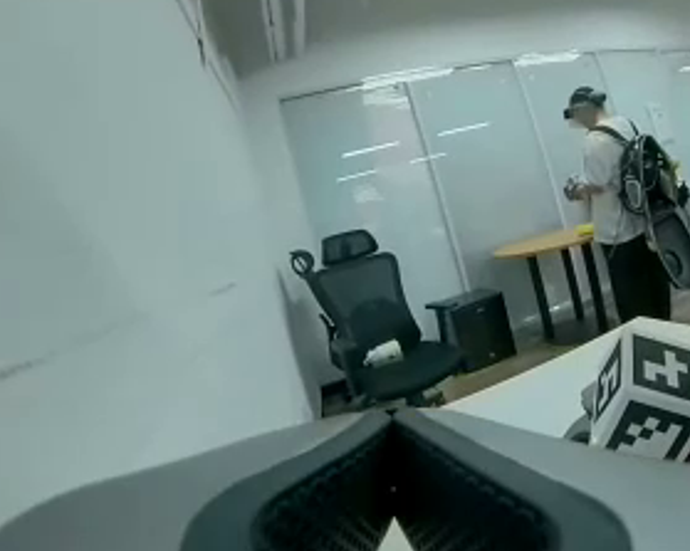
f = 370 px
Query: Need the closer of the spot at pixel (154, 349) and the spot at pixel (401, 317) to the camera.
a) the spot at pixel (401, 317) b) the spot at pixel (154, 349)
Result: b
Query: Which is at less depth: the spot at pixel (231, 134) or the spot at pixel (384, 184)?
a) the spot at pixel (384, 184) b) the spot at pixel (231, 134)
Result: b
Query: Who's closer to the camera, the spot at pixel (525, 319) or the spot at pixel (216, 312)?
a) the spot at pixel (216, 312) b) the spot at pixel (525, 319)
Result: a
Query: What is the depth value of the spot at pixel (617, 72)?
a) 5 ft b) 10 ft
Result: b
